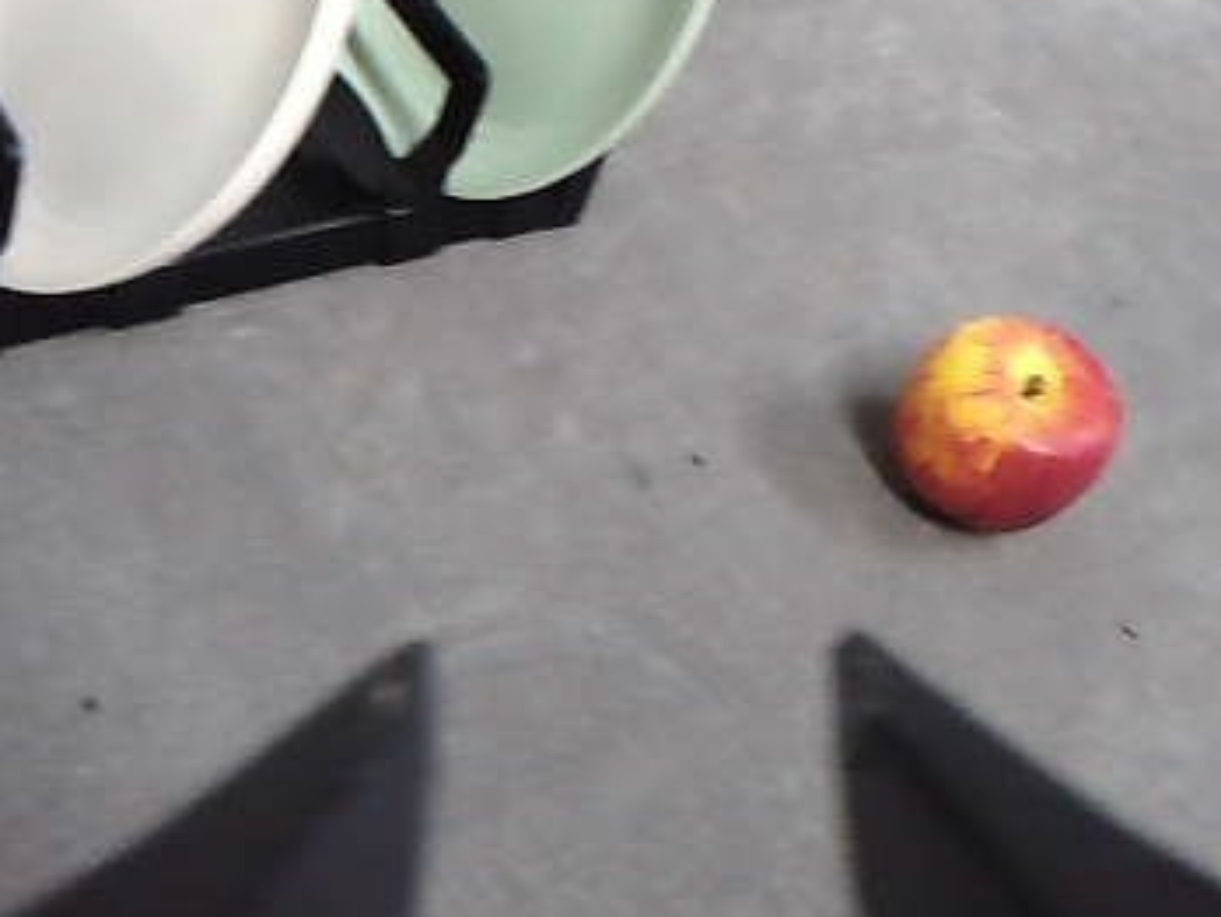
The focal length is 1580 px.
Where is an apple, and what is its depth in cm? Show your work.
Location: (1009, 411)
Opposite edges: (927, 500), (1082, 344)
Apparent size = √((1082 - 927)² + (500 - 344)²) = 220 px
Physical size ≈ 7.8 cm
Distance from the camera = focal length · physical size / apparent size = 1580 · 7.8 / 220 = 56.0 cm
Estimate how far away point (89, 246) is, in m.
0.473
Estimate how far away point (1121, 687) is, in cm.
54.9
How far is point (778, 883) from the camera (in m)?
0.451
